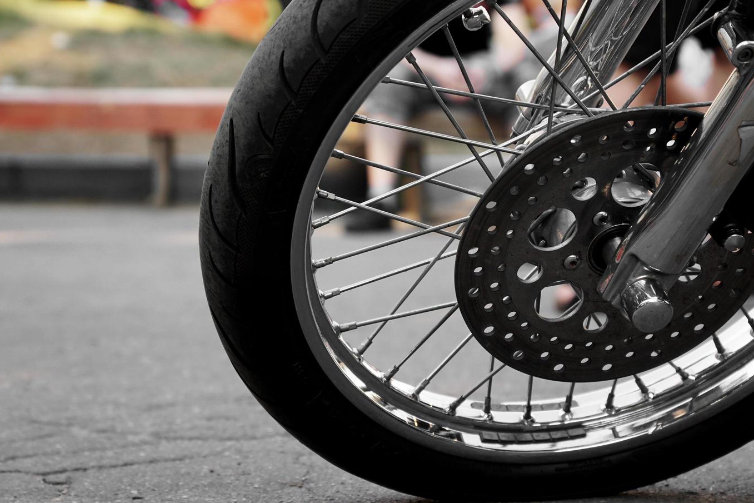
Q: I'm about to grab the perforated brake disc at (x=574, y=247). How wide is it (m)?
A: About 0.275 m, judging by the image.
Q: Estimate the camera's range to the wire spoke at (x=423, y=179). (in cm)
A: Around 128.0 cm.
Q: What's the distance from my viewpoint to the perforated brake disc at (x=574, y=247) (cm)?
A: It's roughly 127.1 cm from the lens.
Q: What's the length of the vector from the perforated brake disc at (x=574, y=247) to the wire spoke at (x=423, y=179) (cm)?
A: The distance is about 14.4 cm.
